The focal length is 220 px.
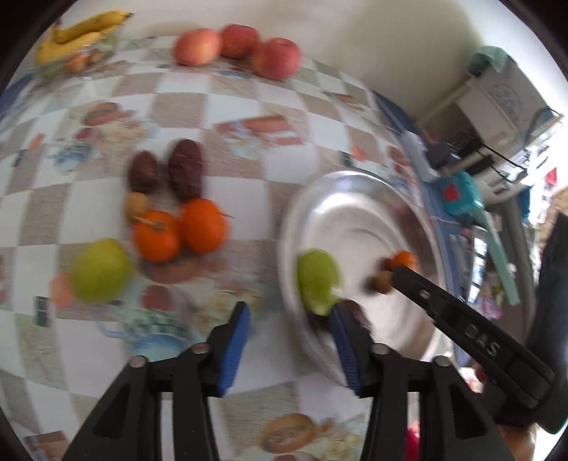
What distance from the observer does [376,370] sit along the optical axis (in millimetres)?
67

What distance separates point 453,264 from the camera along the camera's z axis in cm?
33.0

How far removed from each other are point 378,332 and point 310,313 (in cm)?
9.3

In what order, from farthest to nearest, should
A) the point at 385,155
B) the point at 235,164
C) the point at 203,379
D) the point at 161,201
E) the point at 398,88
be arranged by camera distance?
the point at 398,88 > the point at 385,155 > the point at 235,164 > the point at 161,201 > the point at 203,379

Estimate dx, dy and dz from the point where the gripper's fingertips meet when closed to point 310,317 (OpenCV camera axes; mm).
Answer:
(19, 21, 41)

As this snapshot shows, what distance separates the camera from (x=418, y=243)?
0.840 ft

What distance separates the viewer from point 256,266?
17.5cm

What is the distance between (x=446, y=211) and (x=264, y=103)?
0.417 meters

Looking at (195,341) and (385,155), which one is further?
(385,155)

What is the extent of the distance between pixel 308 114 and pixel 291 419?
347mm

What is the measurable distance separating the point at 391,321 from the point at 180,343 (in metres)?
0.214

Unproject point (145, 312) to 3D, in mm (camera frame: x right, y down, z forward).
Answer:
(-101, 45, 127)

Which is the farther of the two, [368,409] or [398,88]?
[398,88]

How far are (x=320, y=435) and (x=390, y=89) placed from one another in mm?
722

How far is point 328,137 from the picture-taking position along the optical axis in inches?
10.14

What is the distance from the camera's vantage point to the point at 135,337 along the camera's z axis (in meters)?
0.118

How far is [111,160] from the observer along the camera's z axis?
141 millimetres

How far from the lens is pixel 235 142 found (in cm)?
19.9

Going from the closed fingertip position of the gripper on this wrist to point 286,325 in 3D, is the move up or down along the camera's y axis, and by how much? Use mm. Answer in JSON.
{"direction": "down", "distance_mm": 27}

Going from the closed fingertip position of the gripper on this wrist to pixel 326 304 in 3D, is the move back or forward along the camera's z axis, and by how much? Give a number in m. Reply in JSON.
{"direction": "forward", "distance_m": 0.031}

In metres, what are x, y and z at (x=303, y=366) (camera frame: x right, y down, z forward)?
(0.013, 0.098, 0.164)

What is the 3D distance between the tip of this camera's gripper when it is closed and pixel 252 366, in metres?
0.063

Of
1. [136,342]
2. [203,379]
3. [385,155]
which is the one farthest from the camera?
[385,155]

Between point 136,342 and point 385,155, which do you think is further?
point 385,155

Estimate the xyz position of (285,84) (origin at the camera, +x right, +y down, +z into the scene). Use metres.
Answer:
(-0.003, -0.258, 0.270)

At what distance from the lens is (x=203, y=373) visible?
65mm

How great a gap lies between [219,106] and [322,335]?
262 millimetres
